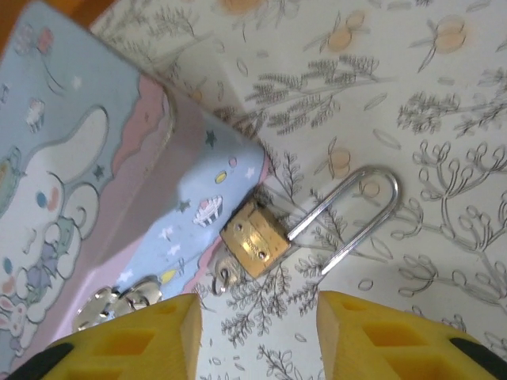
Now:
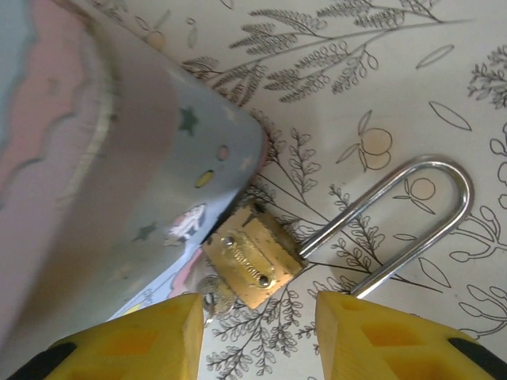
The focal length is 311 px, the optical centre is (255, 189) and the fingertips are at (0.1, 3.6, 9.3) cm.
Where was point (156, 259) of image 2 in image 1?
[188, 231]
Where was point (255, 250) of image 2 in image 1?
[256, 233]
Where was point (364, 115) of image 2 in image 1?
[332, 141]
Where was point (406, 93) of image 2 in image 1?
[358, 125]
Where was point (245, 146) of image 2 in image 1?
[250, 160]
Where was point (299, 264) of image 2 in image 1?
[286, 243]
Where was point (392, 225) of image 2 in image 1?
[352, 215]
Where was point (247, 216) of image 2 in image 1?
[251, 209]
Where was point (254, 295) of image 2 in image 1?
[255, 266]
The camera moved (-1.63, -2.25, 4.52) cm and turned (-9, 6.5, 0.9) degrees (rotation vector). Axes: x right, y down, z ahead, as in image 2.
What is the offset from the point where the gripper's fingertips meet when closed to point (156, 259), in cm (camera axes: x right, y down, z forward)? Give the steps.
Match in image 1: (188, 231)
Lens distortion: small
With the camera's turn undone = (188, 231) rotated by (9, -6.5, -0.9) degrees = (151, 184)
Shift in y = 184 - 259 = -75 px
Pixels from centre = 184 - 189 = -5 px
Depth = (focal length * move down - pixels from centre * move ahead) / shift = (311 * (-2.25) - (-5) * 4.52) / (-75) = (-699.75 - (-22.6)) / (-75) = -677.15 / (-75) = 9.0 cm
Right of the camera = (x - centre x) * depth / focal length = (156 - 255) * 9.0 / 311 = -2.9 cm
Down from the camera = (y - centre y) * depth / focal length = (259 - 189) * 9.0 / 311 = 2.0 cm
From the fingertips = (right, down, depth) - fingertips = (-2.9, 2.0, 9.0) - (0.1, 3.6, 9.3) = (-3.0, -1.6, -0.3) cm
Between the fingers? maybe
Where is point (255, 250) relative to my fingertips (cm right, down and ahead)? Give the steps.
Match in image 1: (256, 233)
Lens distortion: small
With the camera's turn undone = (256, 233) rotated by (9, -6.5, -0.9) degrees = (221, 184)
Shift in y = 184 - 250 = -66 px
Pixels from centre = 184 - 189 = -5 px
Depth = (focal length * move down - pixels from centre * move ahead) / shift = (311 * (-2.25) - (-5) * 4.52) / (-66) = (-699.75 - (-22.6)) / (-66) = -677.15 / (-66) = 10.3 cm
Right of the camera = (x - centre x) * depth / focal length = (255 - 255) * 10.3 / 311 = 0.0 cm
Down from the camera = (y - centre y) * depth / focal length = (250 - 189) * 10.3 / 311 = 2.0 cm
From the fingertips = (right, down, depth) - fingertips = (0.0, 2.0, 10.3) - (0.1, 3.6, 9.3) = (-0.1, -1.6, 1.0) cm
Between the fingers? no
